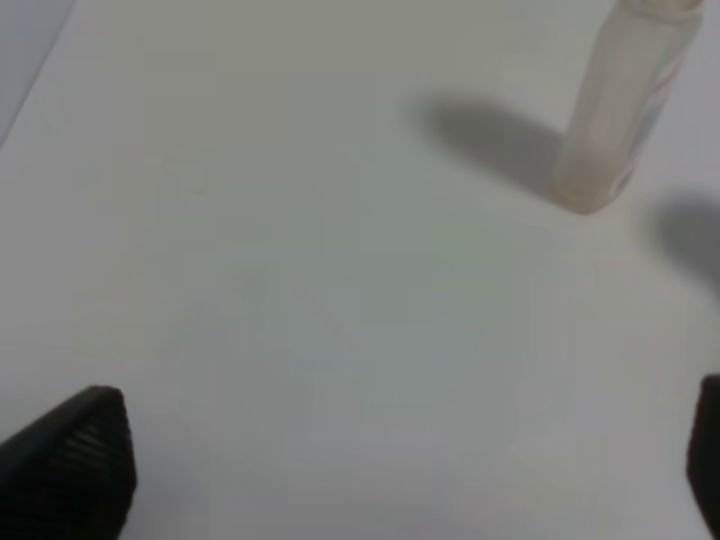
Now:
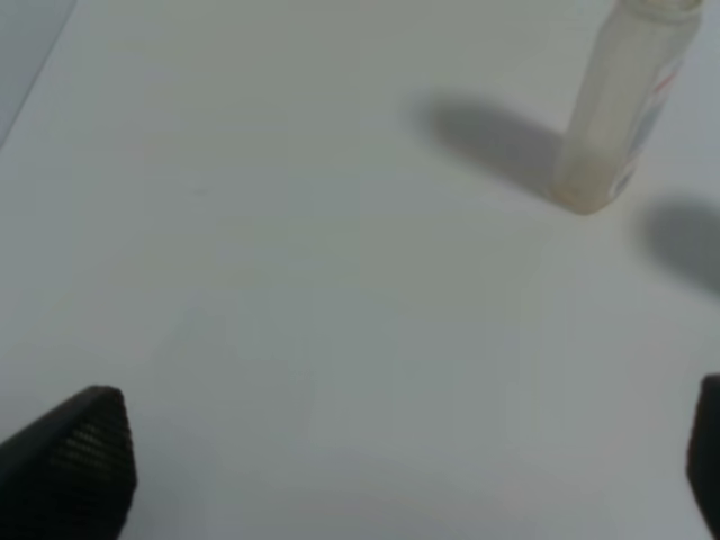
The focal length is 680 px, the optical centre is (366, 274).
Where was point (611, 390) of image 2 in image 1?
[612, 390]
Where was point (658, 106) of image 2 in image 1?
[659, 105]
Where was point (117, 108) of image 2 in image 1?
[117, 108]
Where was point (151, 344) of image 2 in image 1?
[150, 344]
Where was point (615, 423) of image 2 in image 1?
[616, 423]
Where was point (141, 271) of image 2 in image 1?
[140, 271]
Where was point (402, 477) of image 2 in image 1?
[402, 477]
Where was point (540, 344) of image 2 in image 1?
[541, 344]
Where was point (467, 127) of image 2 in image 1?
[467, 127]
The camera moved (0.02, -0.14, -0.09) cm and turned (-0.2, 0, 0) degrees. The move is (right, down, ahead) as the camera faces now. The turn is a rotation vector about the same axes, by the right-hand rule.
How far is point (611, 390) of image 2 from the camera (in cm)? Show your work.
Match in image 1: (612, 390)
Lens distortion: small
Corrected for the turn = (612, 390) rotated by (0.2, 0, 0) degrees = (612, 388)
Shift in y = 388 − 390 = -2 px, too small to triangulate
Estimated depth ≈ 38.6 cm
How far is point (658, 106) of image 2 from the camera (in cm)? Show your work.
Match in image 1: (659, 105)
Lens distortion: small
Corrected for the turn = (659, 105) rotated by (0.2, 0, 0) degrees = (659, 102)
Shift in y = 102 − 106 = -4 px, too small to triangulate
Estimated depth ≈ 40.4 cm
